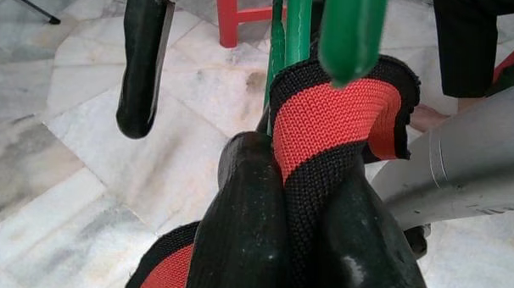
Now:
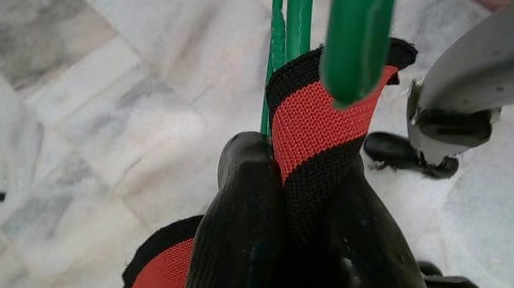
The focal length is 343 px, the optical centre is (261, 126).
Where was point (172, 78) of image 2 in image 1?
[137, 206]
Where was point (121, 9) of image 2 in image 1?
[90, 142]
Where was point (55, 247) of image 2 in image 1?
out of view
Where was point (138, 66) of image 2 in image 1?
[103, 196]
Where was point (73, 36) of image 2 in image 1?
[38, 169]
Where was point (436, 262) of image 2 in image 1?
out of view
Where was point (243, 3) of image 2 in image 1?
[205, 132]
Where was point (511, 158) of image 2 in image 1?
[463, 261]
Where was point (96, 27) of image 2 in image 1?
[63, 160]
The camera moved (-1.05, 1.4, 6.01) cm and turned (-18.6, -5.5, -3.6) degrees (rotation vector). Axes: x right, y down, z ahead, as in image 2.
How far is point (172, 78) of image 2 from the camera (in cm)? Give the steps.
Match in image 1: (137, 206)
Lens distortion: small
With the camera's turn undone = (137, 206) rotated by (18.6, 5.5, 3.6) degrees = (174, 86)
Parallax in y = 86 - 78 = 8 px, too small to triangulate
Depth: about 87.6 cm
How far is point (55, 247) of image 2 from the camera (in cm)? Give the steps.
Match in image 1: out of view, so can't triangulate
Depth: about 82.0 cm
